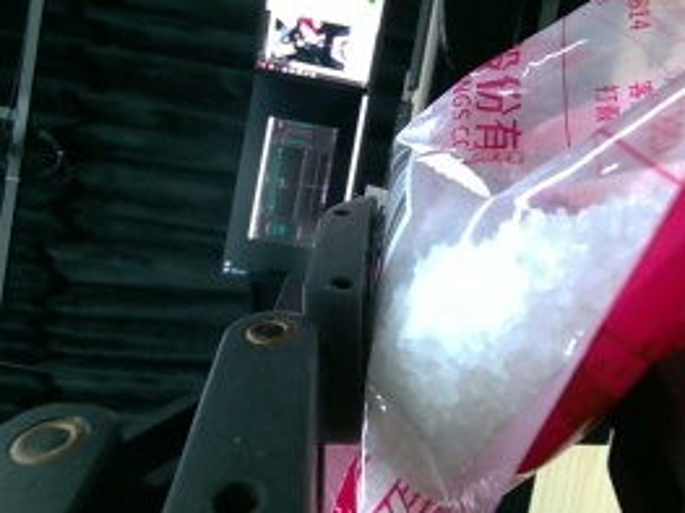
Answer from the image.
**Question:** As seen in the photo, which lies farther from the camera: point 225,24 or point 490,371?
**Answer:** point 225,24

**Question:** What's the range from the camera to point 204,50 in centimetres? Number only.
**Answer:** 209

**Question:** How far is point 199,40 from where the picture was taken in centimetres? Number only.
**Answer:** 208

